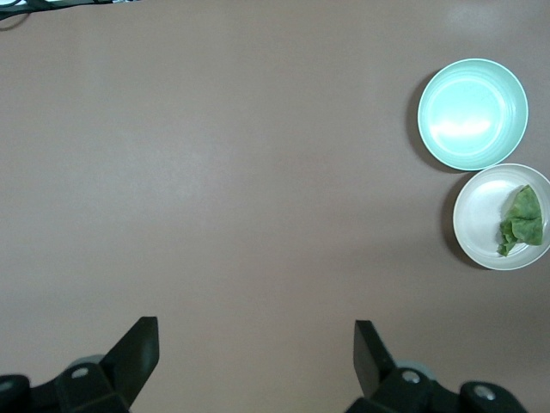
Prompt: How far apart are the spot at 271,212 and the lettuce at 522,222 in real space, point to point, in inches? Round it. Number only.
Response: 18

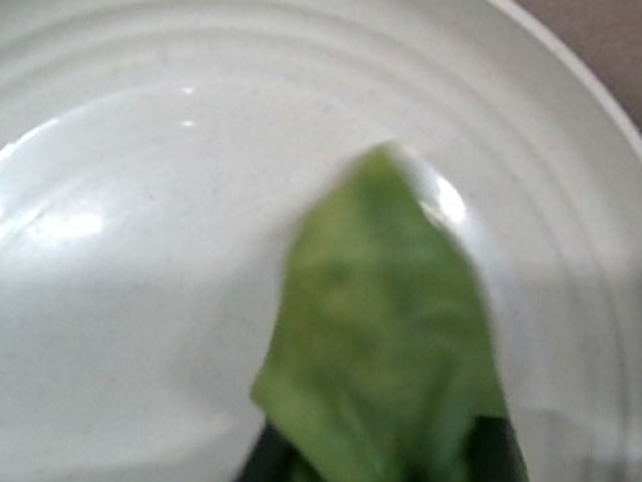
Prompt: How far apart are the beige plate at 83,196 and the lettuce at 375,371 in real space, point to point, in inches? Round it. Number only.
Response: 3

